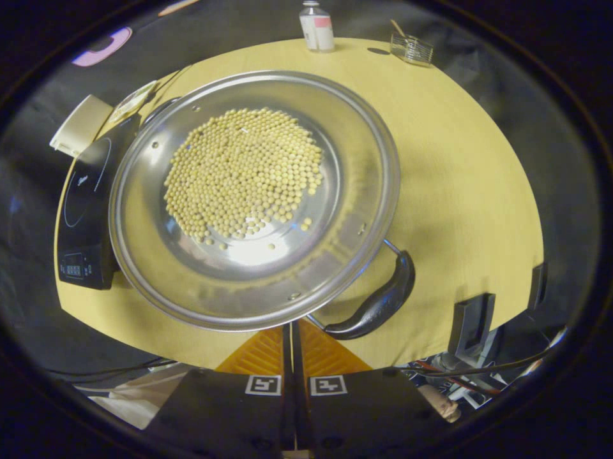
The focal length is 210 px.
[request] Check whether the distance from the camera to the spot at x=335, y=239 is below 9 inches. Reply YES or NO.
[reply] YES.
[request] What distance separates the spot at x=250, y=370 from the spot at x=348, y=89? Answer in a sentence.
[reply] That's roughly 9.8 inches.
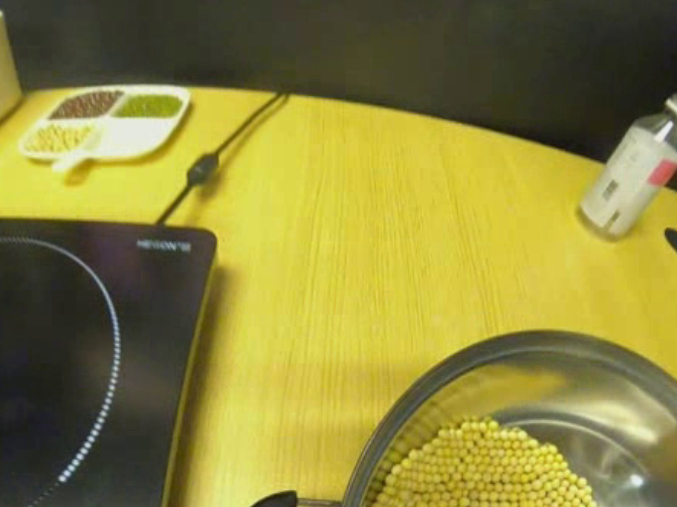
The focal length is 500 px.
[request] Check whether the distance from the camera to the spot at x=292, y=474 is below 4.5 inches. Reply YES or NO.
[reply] NO.
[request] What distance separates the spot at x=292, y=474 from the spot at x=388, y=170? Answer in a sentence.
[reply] That's roughly 12.9 inches.
